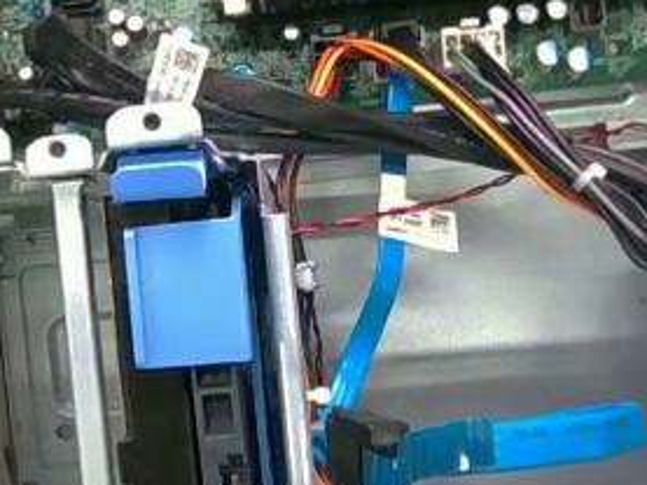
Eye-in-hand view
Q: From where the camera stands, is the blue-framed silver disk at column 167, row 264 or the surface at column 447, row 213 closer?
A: That's the blue-framed silver disk at column 167, row 264.
